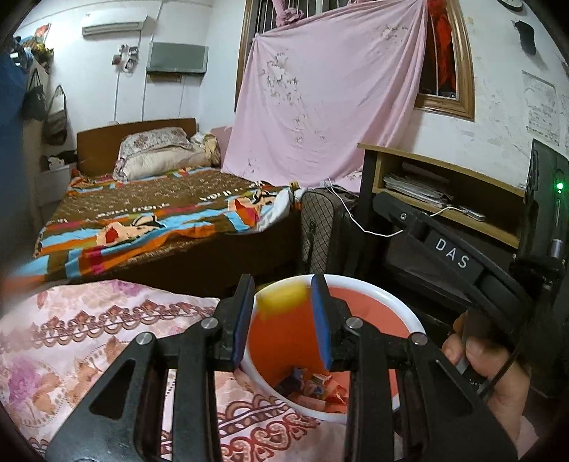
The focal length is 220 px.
Find the distance between the bed @ column 152, row 214 and the camera.
[A] 82.6 centimeters
[B] 309.3 centimeters
[C] 159.9 centimeters
Answer: A
How far apart are the white bin @ column 409, row 318 and the pink sheet @ column 331, row 99 in real space, point to point?
[A] 113.2 centimeters
[B] 64.5 centimeters
[C] 198.5 centimeters
Answer: A
distance from camera to the pink sheet @ column 331, row 99?
[A] 103.2 centimeters
[B] 252.5 centimeters
[C] 394.9 centimeters
[D] 161.4 centimeters
Answer: A
Depth of pixel column 309, row 144 minus depth of pixel column 388, row 302?
[A] 396.7 centimeters
[B] 186.6 centimeters
[C] 87.8 centimeters
Answer: C
Depth to the white bin @ column 409, row 318, please.
[A] 29.3 centimeters
[B] 16.2 centimeters
Answer: A
I want to know how far pixel column 143, row 149 is from the camera.
[A] 55.2 centimeters
[B] 93.8 centimeters
[C] 270.3 centimeters
[D] 159.2 centimeters
Answer: D
